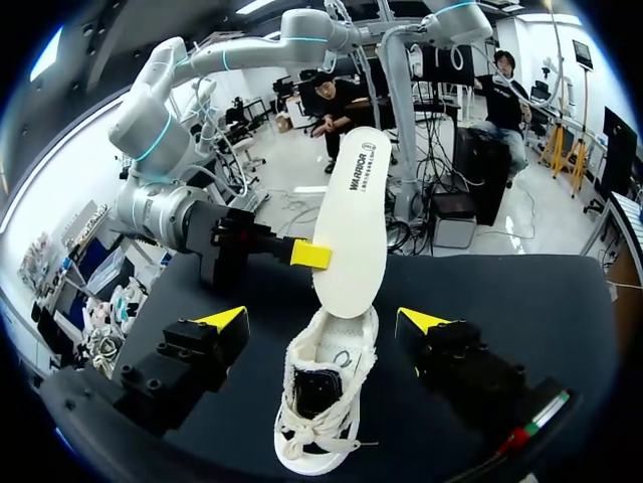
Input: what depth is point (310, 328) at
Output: 8.7 inches
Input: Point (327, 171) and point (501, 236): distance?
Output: 69.9 inches
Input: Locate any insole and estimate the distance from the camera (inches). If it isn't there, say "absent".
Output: (352, 201), 9.0 inches
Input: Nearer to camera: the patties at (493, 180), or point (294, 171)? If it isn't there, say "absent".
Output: absent
